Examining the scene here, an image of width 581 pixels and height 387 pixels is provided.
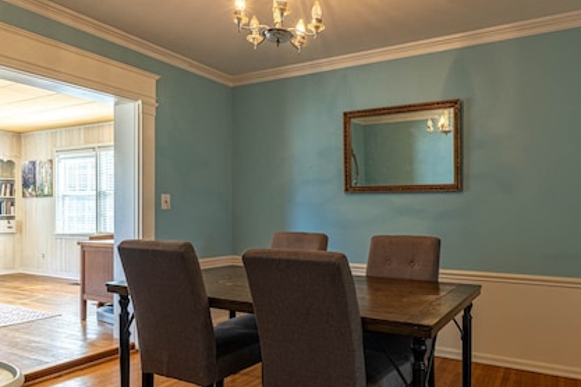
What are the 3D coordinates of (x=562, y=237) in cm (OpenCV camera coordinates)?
(182, 29, 268)

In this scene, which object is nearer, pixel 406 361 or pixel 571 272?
pixel 406 361

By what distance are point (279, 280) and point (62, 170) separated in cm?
655

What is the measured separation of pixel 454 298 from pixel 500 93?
1.77m

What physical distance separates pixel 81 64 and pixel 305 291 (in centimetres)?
248

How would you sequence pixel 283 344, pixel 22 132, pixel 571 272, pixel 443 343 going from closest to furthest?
pixel 283 344
pixel 571 272
pixel 443 343
pixel 22 132

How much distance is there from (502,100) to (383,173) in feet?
3.37

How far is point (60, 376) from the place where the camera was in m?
3.04

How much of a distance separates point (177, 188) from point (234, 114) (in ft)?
3.25

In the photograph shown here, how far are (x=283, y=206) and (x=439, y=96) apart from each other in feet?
5.51

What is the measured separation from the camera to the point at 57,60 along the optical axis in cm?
302

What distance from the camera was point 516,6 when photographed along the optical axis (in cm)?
259

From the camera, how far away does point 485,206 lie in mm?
2965

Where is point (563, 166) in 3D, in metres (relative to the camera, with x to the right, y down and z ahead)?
(1.82, -0.18, 2.69)

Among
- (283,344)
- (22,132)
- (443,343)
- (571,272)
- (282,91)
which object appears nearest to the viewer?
(283,344)

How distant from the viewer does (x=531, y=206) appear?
279 centimetres

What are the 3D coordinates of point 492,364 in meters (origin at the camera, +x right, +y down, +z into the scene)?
(1.43, 1.21, 2.88)

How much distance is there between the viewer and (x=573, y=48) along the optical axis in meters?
2.67

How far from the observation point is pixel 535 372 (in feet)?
8.90

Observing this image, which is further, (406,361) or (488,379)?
(488,379)

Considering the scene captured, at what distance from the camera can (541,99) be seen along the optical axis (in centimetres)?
278

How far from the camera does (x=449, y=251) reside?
10.1 ft

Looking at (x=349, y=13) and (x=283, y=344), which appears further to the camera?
(x=349, y=13)
